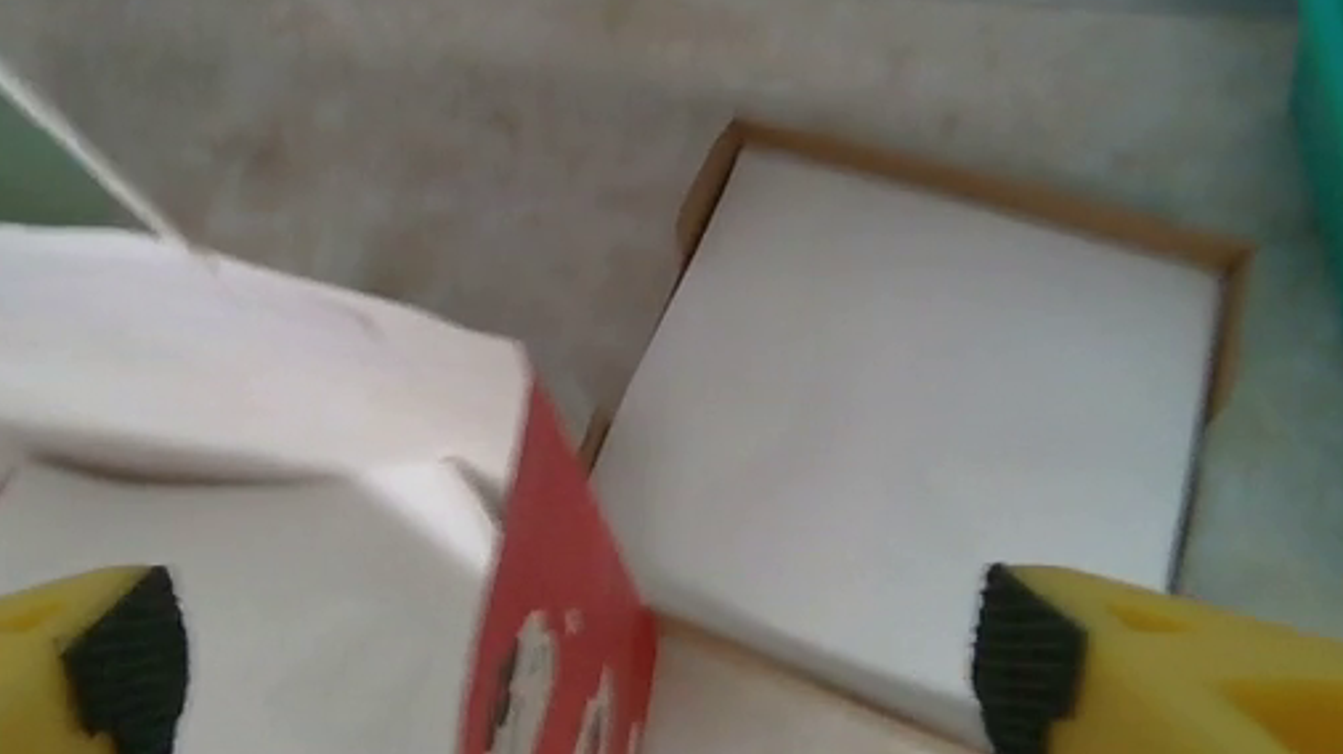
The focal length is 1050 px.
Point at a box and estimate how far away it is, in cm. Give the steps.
Pixel: (874, 370)
Opposite edges: (644, 363), (1191, 517)
Size in the image = sqrt((1191 - 644)^2 + (517 - 363)^2) = 568 px
Actual size: about 20.5 cm
Depth = focal length * actual size / size in the image = 1050 * 20.5 / 568 = 37.9 cm
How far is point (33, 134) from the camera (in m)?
0.509
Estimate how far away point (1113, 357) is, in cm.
39.4
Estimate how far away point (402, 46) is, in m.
0.595
